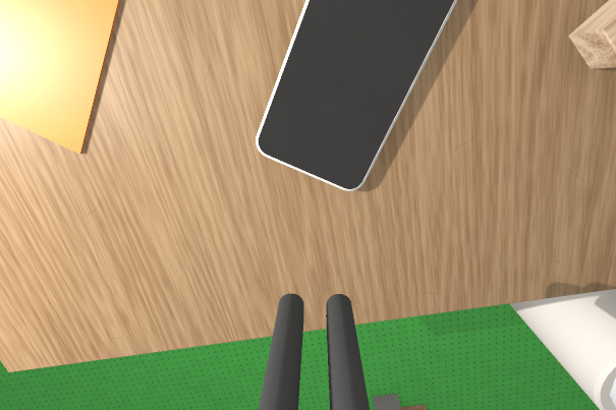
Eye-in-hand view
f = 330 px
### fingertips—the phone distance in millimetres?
140 millimetres

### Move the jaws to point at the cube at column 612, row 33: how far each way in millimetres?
right 154 millimetres, then up 127 millimetres

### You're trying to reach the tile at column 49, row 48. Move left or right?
left

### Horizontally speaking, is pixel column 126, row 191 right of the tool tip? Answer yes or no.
no

